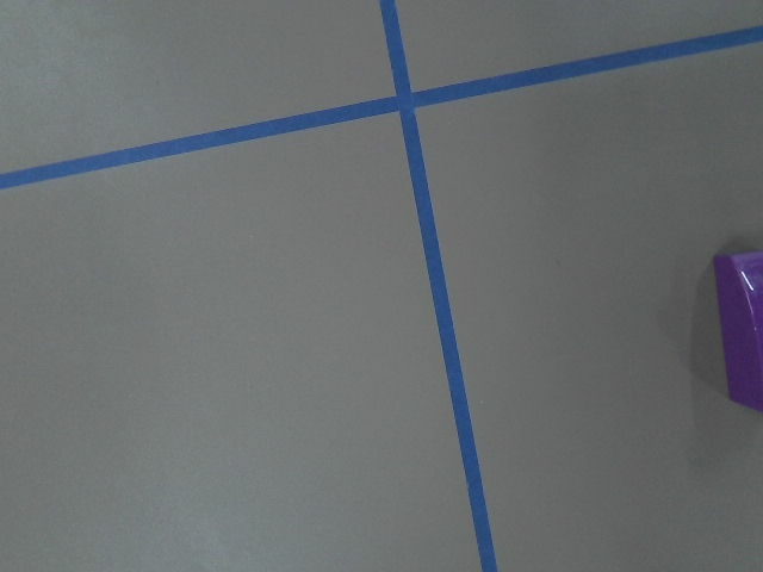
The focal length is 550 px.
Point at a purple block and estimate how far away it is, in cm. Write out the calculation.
Location: (737, 271)
Opposite edges: (738, 254), (738, 402)
Size in the image = 402 - 254 = 148 px
Actual size ≈ 9.4 cm
Depth = focal length · actual size / size in the image = 550 · 9.4 / 148 = 34.9 cm
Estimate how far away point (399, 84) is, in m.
0.36
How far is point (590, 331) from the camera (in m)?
0.36
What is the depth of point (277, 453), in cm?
37.6
